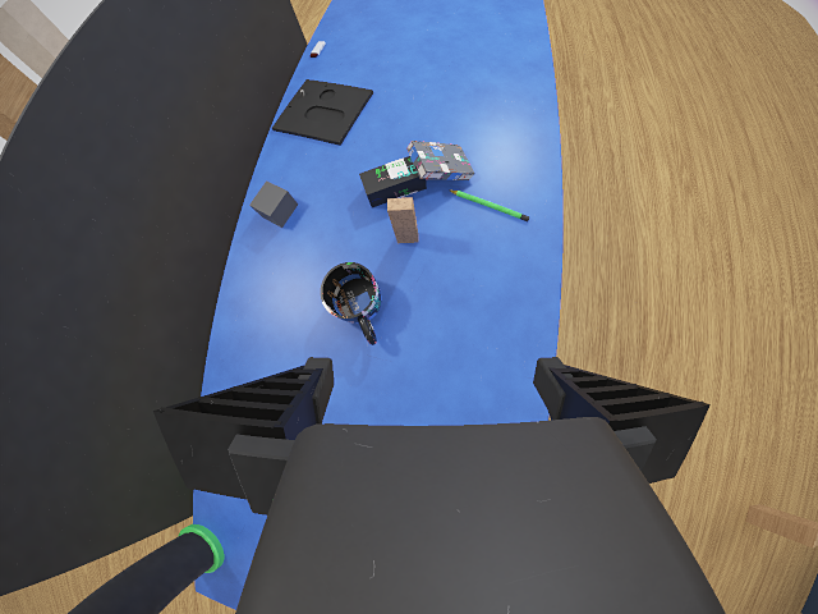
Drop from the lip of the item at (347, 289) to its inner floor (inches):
2 inches
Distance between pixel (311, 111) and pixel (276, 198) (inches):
8 inches
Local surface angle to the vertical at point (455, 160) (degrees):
57°
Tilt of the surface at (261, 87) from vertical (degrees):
0°
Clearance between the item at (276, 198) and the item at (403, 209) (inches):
7 inches
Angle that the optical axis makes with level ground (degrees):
78°
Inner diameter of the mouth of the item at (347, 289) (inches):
3 inches
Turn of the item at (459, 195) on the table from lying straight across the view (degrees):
23°
